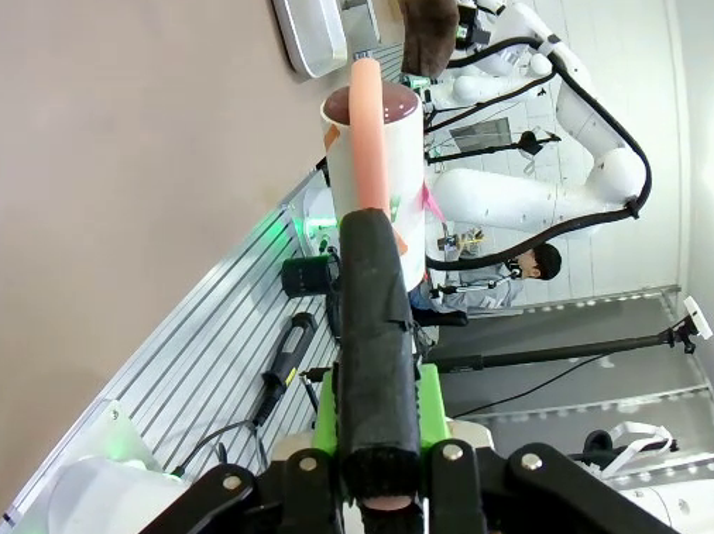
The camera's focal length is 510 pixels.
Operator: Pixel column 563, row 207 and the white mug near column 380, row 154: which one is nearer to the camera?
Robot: the white mug near column 380, row 154
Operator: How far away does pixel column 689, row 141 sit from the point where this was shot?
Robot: 3.22 m
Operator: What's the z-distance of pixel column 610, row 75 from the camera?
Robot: 3.31 m
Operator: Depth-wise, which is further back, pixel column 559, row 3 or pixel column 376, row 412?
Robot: pixel column 559, row 3
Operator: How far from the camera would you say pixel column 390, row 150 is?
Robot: 0.19 m
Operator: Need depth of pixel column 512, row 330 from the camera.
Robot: 4.26 m
